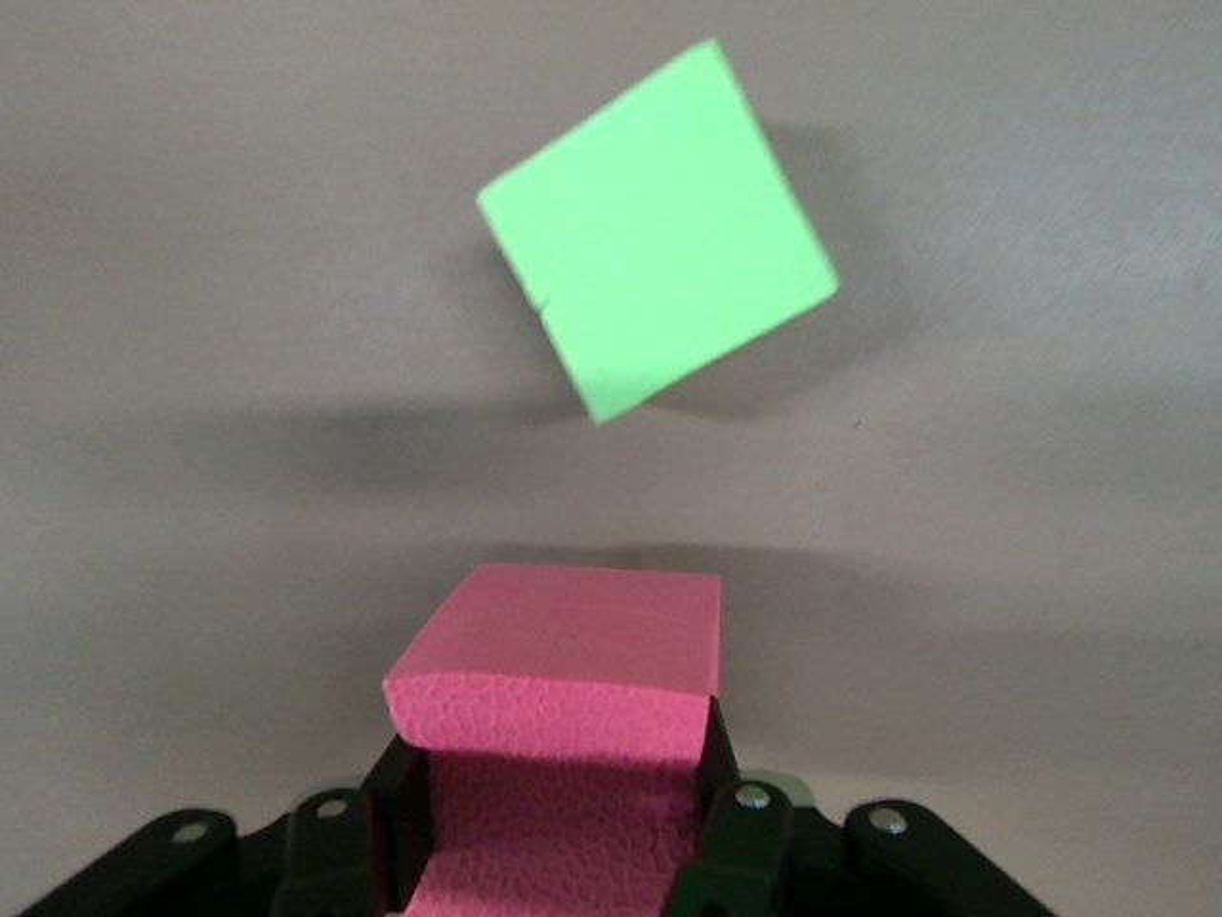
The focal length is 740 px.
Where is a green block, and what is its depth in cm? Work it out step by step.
Pixel: (655, 237)
Opposite edges: (530, 298), (777, 165)
Apparent size = sqrt((777 - 530)^2 + (298 - 165)^2) = 281 px
Actual size: about 6.0 cm
Distance = focal length * actual size / apparent size = 740 * 6.0 / 281 = 15.8 cm
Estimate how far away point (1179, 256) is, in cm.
19.5
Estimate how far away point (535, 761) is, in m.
0.132
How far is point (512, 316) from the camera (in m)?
0.230
